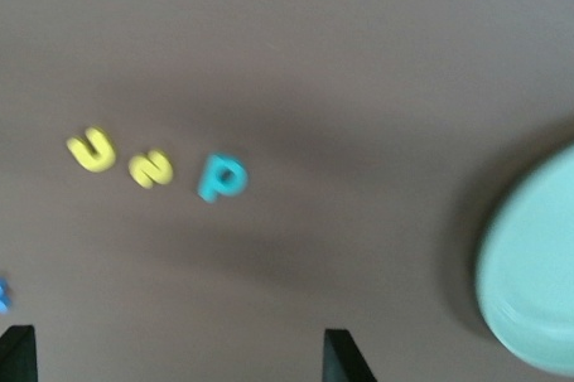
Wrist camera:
Would moving the gripper 3 inches in its pointing direction leave it still before the mint-green plate at <548, 247>? (Y/N)
Answer: Y
For the next grasp on the mint-green plate at <548, 247>, shift left or shift right?
Answer: Right
